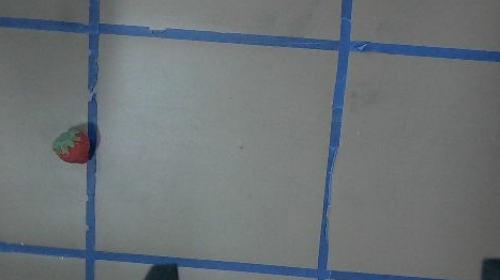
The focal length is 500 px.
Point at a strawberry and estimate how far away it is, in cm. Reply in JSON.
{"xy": [70, 145], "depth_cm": 47.4}
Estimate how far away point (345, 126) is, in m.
0.492
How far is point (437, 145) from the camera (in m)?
0.493
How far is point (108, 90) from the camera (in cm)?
49.3
